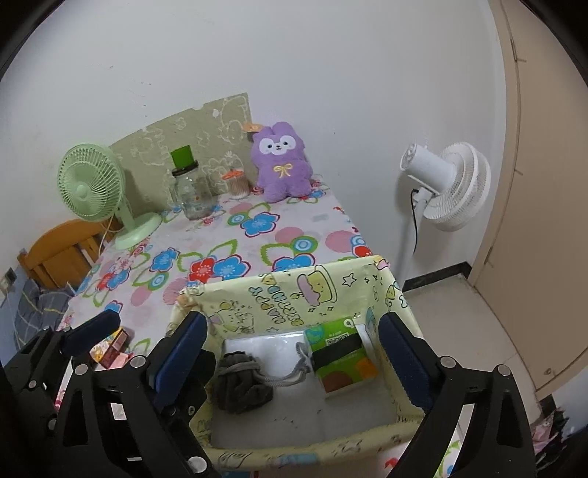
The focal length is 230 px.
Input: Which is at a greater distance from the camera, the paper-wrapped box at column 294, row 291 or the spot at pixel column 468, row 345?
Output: the spot at pixel column 468, row 345
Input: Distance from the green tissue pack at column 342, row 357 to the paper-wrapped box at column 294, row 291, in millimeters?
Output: 77 millimeters
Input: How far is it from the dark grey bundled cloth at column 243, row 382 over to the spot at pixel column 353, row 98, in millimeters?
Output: 703 millimeters
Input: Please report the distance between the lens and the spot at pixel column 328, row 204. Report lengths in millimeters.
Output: 489 millimeters
